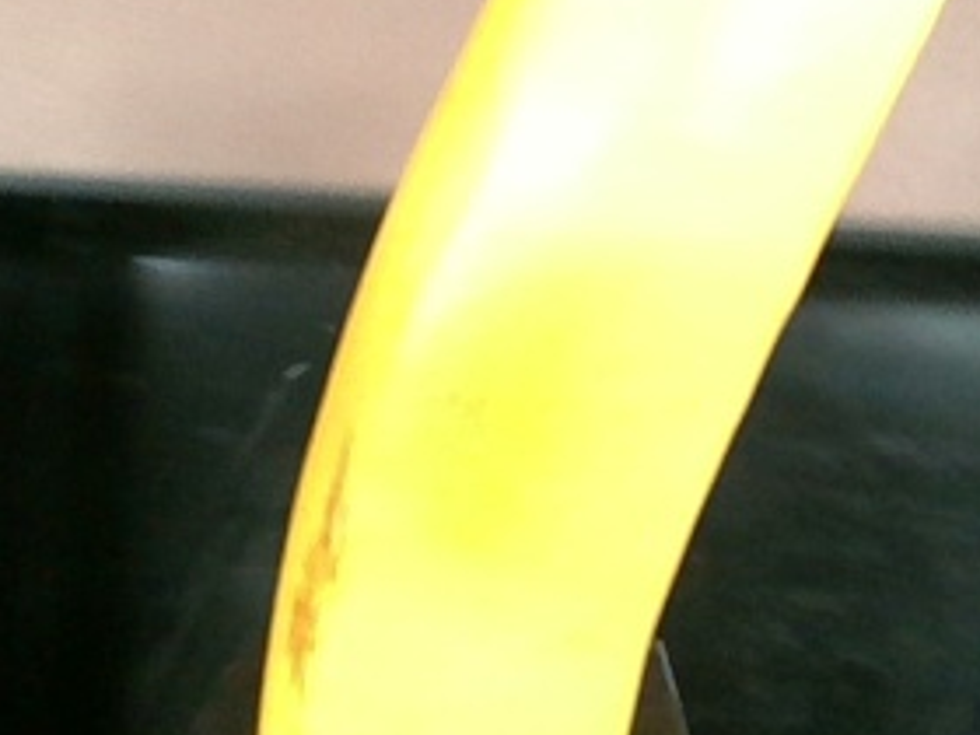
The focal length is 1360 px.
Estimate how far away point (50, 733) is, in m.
0.353
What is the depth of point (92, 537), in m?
0.352
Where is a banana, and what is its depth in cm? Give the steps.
Position in the image: (684, 64)
Edge pixels: (374, 244), (757, 379)
Apparent span = √((757 − 374)² + (379 − 244)²) = 406 px
Physical span ≈ 3.3 cm
Depth = focal length × physical span ÷ apparent span = 1360 × 3.3 ÷ 406 = 11.1 cm
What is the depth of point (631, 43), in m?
0.101
